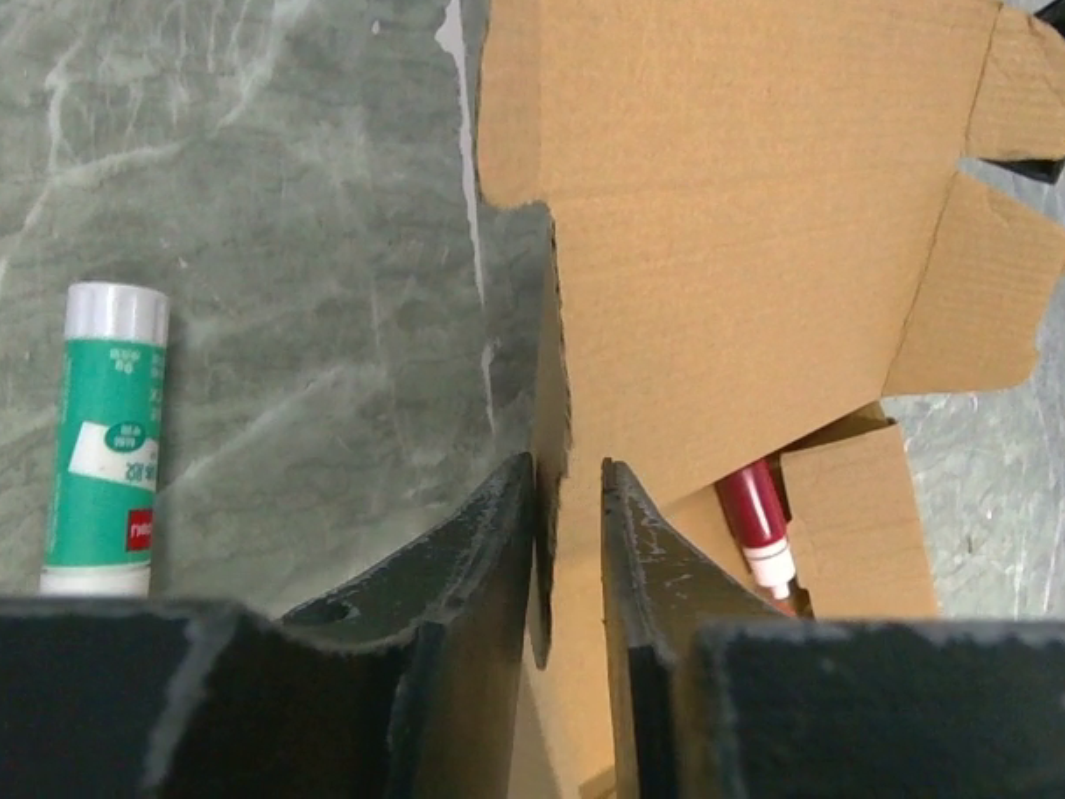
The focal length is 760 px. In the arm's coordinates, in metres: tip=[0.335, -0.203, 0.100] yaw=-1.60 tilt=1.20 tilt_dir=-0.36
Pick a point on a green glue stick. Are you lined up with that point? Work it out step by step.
Green glue stick: at (97, 561)
Going straight down, the gripper lands at: (380, 487)
Error right in the picture ≈ -0.067 m
Error up in the picture ≈ -0.019 m
Picture right, in the arm's axes = (cos(yaw), sin(yaw)) = (cos(-1.60), sin(-1.60)) = (-0.029, -1.000)
Picture up, in the arm's axes = (-sin(yaw), cos(yaw)) = (1.000, -0.029)
Move = error right · picture right + error up · picture up = -0.067 · (-0.029, -1.000) + (-0.019) · (1.000, -0.029) = (-0.017, 0.068) m
New position = tip + move = (0.335, -0.203) + (-0.017, 0.068) = (0.318, -0.135) m
Distance to move = √((-0.017)² + 0.068²) = 0.070 m
Lined up (within 0.02 m)? 0.070 ≥ 0.02, so no
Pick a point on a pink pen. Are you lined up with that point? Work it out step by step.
Pink pen: at (747, 491)
Going straight down, the gripper lands at: (380, 487)
Error right in the picture ≈ 0.136 m
Error up in the picture ≈ 0.004 m
Picture right, in the arm's axes = (cos(yaw), sin(yaw)) = (cos(-1.60), sin(-1.60)) = (-0.029, -1.000)
Picture up, in the arm's axes = (-sin(yaw), cos(yaw)) = (1.000, -0.029)
Move = error right · picture right + error up · picture up = 0.136 · (-0.029, -1.000) + 0.004 · (1.000, -0.029) = (0.000, -0.136) m
New position = tip + move = (0.335, -0.203) + (0.000, -0.136) = (0.335, -0.339) m
Distance to move = √(0.000² + (-0.136)²) = 0.136 m
Lined up (within 0.02 m)? 0.136 ≥ 0.02, so no
